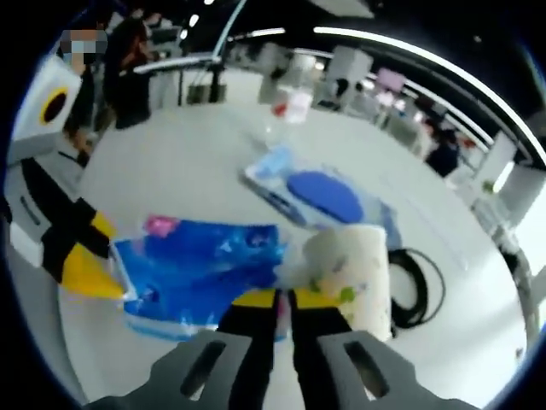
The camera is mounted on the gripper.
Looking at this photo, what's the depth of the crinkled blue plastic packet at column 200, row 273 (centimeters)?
Its depth is about 12.2 centimeters.
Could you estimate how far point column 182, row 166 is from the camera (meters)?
Around 0.222 meters.
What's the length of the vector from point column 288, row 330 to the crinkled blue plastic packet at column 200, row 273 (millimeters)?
Roughly 79 millimeters.
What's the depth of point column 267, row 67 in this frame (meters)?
It's roughly 3.610 meters from the lens.
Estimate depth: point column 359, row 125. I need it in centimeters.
Somewhere near 69.4 centimeters.
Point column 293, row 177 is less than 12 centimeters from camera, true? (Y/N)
N
